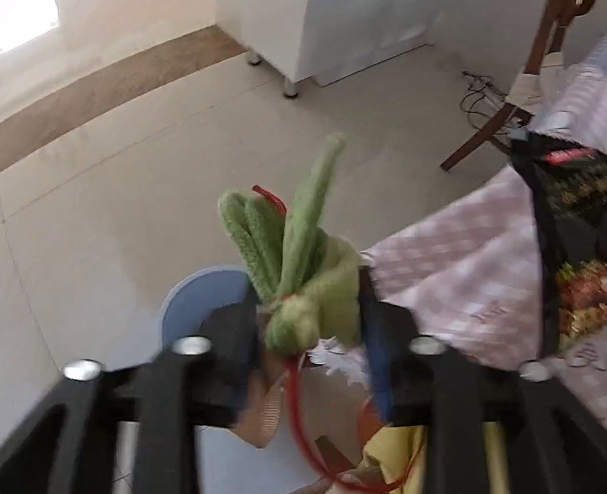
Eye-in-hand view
[request] In this picture, how far from the camera is the point at 305,73? Measure in inches. Number only.
[reply] 43.8
[request] Please report the distance between the lens and the point at 386,51. Measure in inches. Number only.
[reply] 51.8
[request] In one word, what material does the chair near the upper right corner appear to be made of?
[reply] Wood
[request] Please report the distance between the lens and the round blue bin at 202,299. Measure in inches. Number only.
[reply] 26.1
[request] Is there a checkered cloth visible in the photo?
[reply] Yes, there is.
[request] Are the camera and the point at 390,25 less than 19 in apart? Yes or no?
[reply] no
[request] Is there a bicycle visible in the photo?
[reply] No, there is no bicycle in view.
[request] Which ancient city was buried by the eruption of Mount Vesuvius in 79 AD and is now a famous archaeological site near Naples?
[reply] Pompeii
